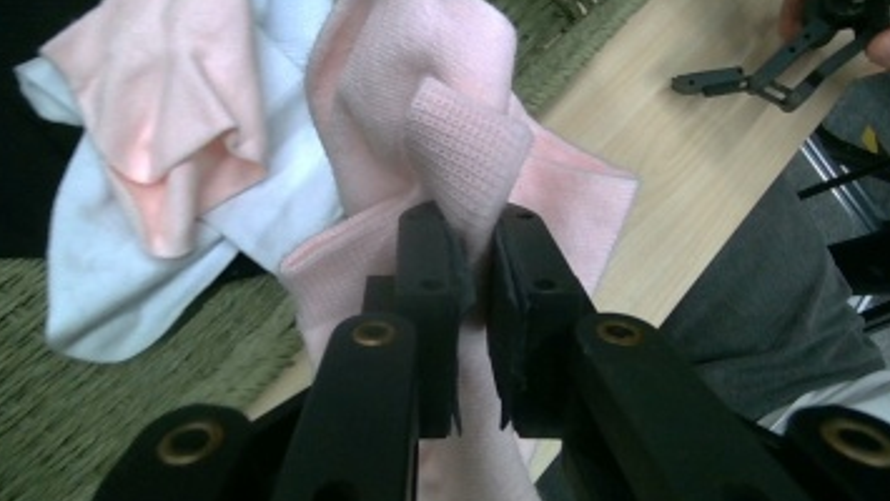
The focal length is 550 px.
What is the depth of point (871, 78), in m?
1.435
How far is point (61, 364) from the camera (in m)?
0.231
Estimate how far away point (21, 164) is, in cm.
22.0
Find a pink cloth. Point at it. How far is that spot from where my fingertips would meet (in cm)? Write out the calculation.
Where the fingertips would meet: pixel (460, 249), depth: about 11.4 cm
Pink cloth: pixel (154, 56), depth: about 21.1 cm
Forward = object depth - fingertip depth = 21.1 - 11.4 = 9.7 cm
Right of the fingertips: about -11.1 cm
Down from the fingertips: about -6.9 cm
Distance = sqrt(forward^2 + right^2 + down^2) = sqrt(9.7^2 + (-11.1)^2 + (-6.9)^2) = 16.3 cm
